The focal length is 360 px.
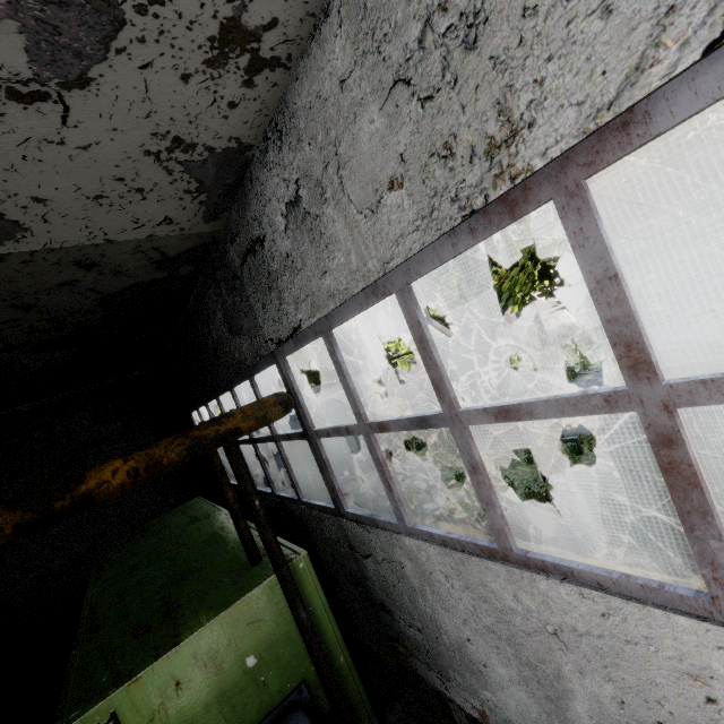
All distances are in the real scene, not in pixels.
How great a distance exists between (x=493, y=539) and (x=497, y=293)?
1304 inches

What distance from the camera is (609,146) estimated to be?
160 cm

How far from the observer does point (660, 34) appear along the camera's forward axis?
1.36 m

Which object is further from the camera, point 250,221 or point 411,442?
point 411,442

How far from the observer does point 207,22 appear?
2297 millimetres

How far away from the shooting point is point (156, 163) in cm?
330

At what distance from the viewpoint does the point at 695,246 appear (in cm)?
421

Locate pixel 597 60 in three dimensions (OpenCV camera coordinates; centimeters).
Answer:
(98, -126, 151)

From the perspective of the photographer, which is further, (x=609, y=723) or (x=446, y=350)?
(x=446, y=350)

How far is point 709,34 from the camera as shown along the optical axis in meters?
1.27

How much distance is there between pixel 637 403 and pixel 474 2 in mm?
2157

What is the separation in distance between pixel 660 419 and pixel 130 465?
2.38 m

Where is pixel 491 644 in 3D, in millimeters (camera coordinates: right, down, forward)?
(1196, 2606, 3342)

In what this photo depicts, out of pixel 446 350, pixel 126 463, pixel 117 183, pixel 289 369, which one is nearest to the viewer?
pixel 126 463

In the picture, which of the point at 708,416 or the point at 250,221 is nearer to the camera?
the point at 250,221

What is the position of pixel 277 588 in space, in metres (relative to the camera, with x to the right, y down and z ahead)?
(-0.78, 2.11, 3.37)

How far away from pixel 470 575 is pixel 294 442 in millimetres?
13748

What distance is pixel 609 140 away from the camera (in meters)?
1.60

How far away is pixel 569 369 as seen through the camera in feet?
55.4

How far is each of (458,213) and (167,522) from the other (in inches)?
305

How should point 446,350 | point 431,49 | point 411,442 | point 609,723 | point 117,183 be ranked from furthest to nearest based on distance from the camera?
point 446,350, point 411,442, point 117,183, point 609,723, point 431,49

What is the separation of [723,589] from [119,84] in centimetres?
465

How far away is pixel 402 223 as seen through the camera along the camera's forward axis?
256 cm
